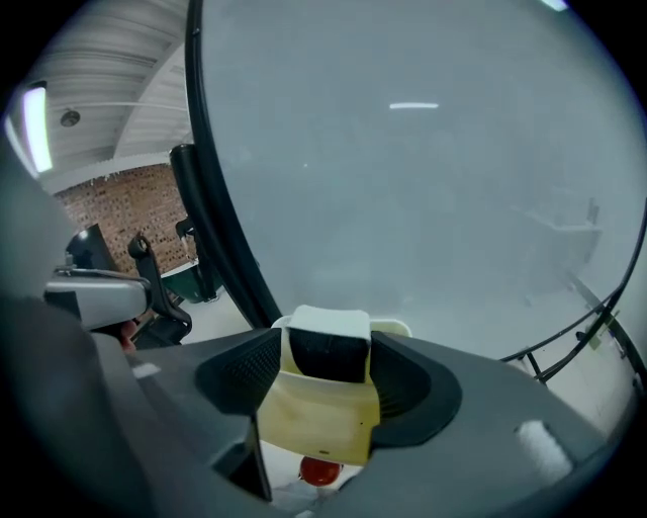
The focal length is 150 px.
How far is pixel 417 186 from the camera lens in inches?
2.44

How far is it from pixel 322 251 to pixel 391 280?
0.05 meters

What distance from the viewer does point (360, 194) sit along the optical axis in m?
0.07

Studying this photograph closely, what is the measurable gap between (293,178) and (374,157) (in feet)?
0.14

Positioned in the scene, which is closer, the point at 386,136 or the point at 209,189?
the point at 386,136

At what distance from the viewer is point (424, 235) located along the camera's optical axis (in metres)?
0.07

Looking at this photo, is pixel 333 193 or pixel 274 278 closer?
pixel 333 193

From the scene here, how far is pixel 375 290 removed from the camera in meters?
0.10

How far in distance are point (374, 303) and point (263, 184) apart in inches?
4.11

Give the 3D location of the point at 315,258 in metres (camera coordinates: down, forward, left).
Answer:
(0.001, 0.094, 0.006)

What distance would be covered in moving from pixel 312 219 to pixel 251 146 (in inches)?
2.13

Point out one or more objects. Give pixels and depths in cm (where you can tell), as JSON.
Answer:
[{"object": "whiteboard", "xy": [425, 182], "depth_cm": 6.0}, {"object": "eraser", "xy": [329, 354]}]

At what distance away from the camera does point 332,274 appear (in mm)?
99

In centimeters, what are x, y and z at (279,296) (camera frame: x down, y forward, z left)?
(3.3, 12.1, 3.7)

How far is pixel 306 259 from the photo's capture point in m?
0.10

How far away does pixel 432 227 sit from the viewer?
6.9 cm

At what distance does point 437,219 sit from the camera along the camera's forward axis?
66 mm
